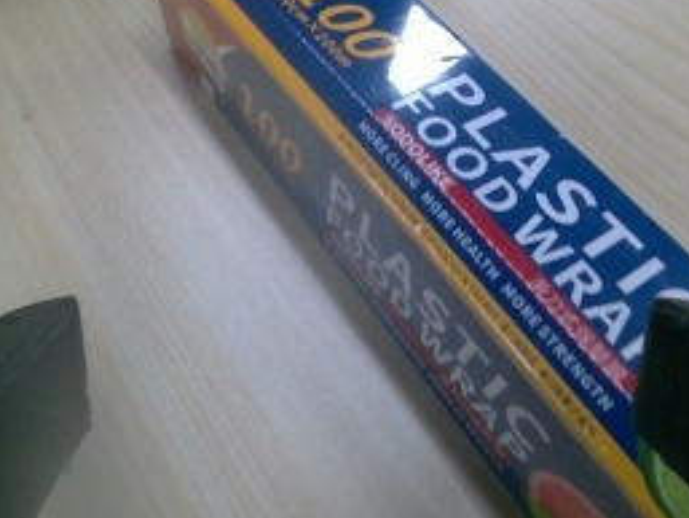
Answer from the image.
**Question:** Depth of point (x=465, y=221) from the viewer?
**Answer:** About 5.3 inches.

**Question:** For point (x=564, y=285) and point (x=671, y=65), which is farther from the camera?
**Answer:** Point (x=671, y=65).

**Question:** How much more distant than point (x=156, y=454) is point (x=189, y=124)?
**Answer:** About 2.1 inches.

